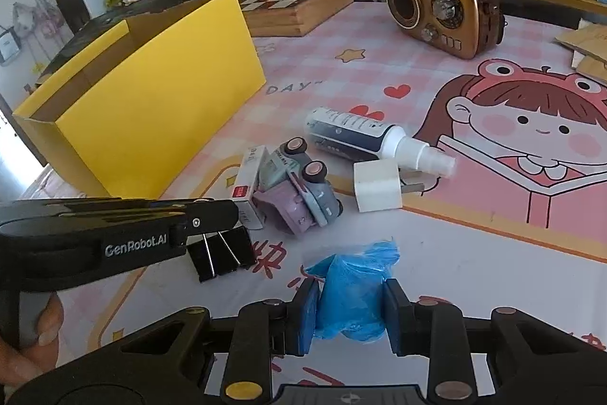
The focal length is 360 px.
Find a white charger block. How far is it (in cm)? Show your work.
Location: (378, 185)
Edge pixels: (375, 160), (380, 210)
Size in the image = √((380 - 375)² + (210 - 160)²) = 50 px
True size ≈ 3.2 cm
Depth = focal length × true size / size in the image = 360 × 3.2 / 50 = 23.0 cm
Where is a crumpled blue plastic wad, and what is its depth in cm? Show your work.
Location: (349, 291)
Edge pixels: (352, 253), (362, 341)
Size in the image = √((362 - 352)² + (341 - 253)²) = 89 px
True size ≈ 3.7 cm
Depth = focal length × true size / size in the image = 360 × 3.7 / 89 = 15.0 cm
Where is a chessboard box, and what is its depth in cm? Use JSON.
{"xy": [294, 4], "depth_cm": 42.9}
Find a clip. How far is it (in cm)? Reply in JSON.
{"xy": [223, 252], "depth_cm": 21.6}
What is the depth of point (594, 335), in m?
0.150
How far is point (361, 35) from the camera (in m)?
0.423
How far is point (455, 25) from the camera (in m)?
0.315
